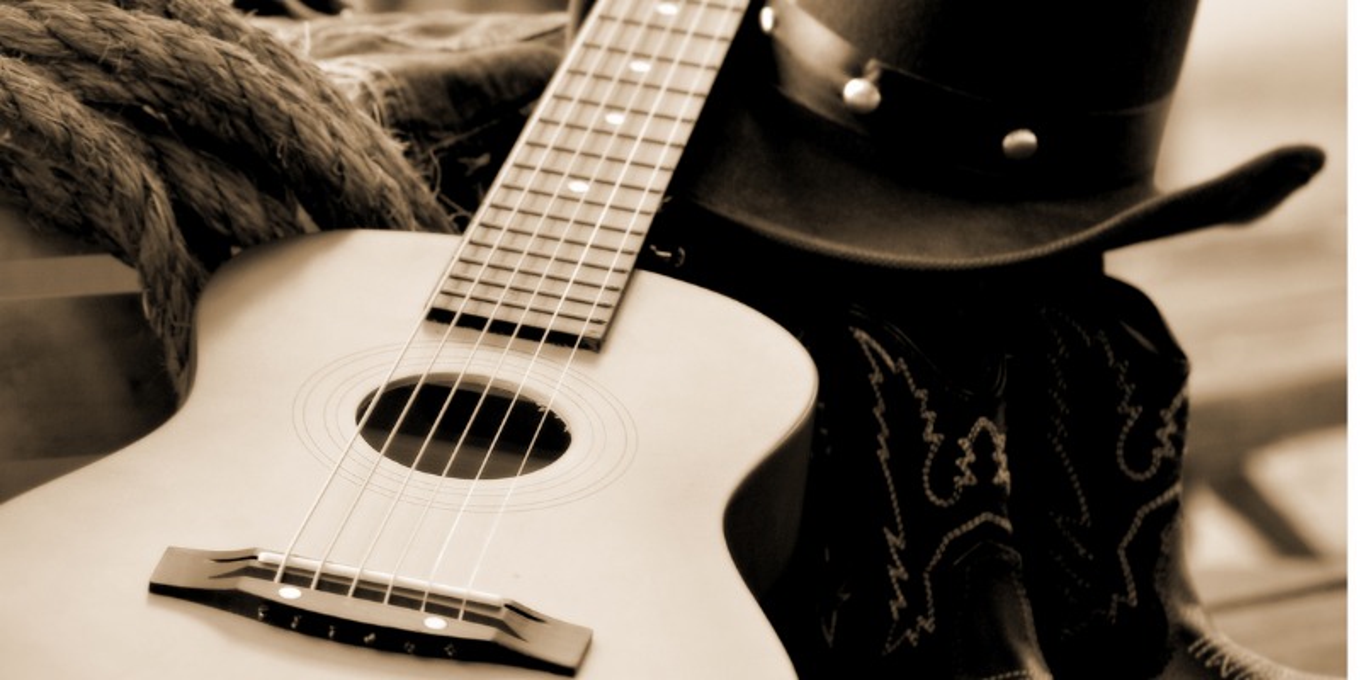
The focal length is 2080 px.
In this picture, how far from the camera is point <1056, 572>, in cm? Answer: Approximately 112.3 centimetres
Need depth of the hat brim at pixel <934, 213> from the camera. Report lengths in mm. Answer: Approximately 1077 millimetres
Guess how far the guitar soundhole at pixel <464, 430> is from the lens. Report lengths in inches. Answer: Approximately 35.5 inches
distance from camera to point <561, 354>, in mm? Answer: Approximately 948 millimetres
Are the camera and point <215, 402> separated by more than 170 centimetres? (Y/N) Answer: N
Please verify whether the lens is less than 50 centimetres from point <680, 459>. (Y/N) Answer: N
